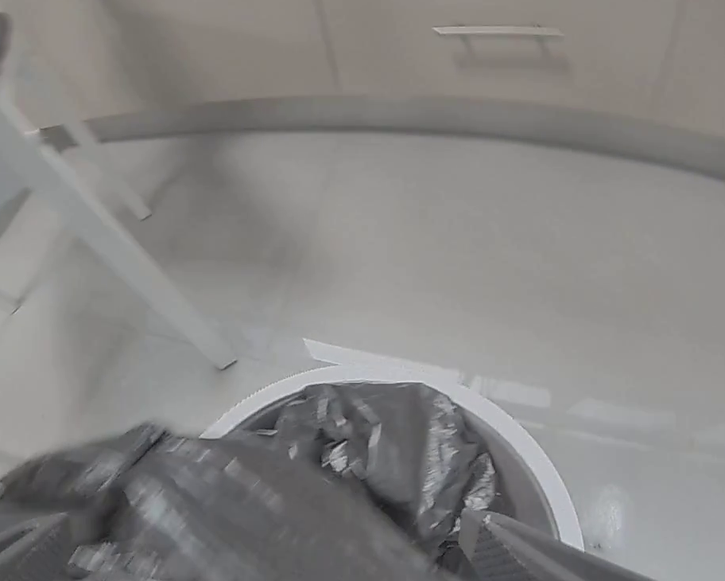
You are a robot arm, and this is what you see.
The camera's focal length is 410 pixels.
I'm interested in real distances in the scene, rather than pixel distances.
| straight-line distance point (422, 61) to point (350, 142) | 21.7 centimeters |
| foreground pick, point (121, 156) vs point (386, 63) | point (386, 63) |
| point (386, 63) to point (484, 372) straight line | 43.2 centimeters |
| point (297, 334) ↔ point (121, 156) distance | 67.2 centimeters |
| point (422, 61)/point (350, 142) closer to camera | point (422, 61) |
